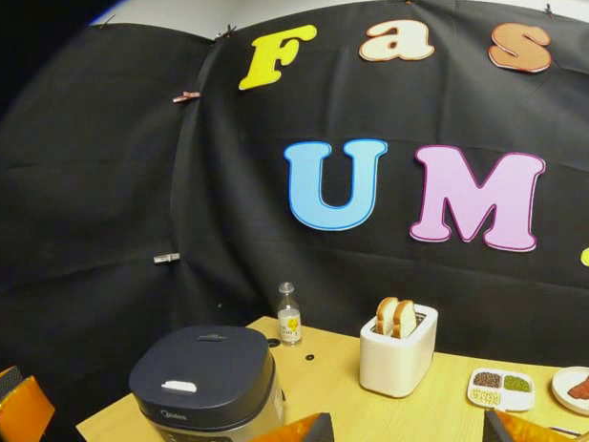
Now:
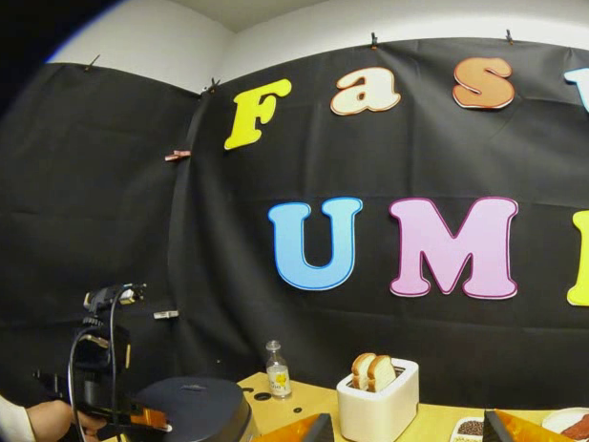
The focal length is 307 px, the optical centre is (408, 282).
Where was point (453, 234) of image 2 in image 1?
[479, 184]
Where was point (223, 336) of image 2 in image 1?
[227, 278]
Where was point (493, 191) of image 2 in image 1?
[521, 147]
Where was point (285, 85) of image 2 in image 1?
[310, 30]
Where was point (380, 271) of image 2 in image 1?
[401, 214]
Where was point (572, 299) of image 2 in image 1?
[585, 259]
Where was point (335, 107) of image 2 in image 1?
[364, 53]
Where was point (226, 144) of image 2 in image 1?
[241, 85]
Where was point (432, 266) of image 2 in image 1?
[455, 213]
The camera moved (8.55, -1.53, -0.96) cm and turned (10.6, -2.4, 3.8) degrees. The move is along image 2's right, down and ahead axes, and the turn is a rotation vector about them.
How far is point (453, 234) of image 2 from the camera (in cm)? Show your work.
Same point in image 1: (479, 184)
Lens distortion: too large to triangulate
Depth ≈ 81.8 cm
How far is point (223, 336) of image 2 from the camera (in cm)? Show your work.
Same point in image 1: (227, 278)
Lens distortion: too large to triangulate
Depth ≈ 93.5 cm
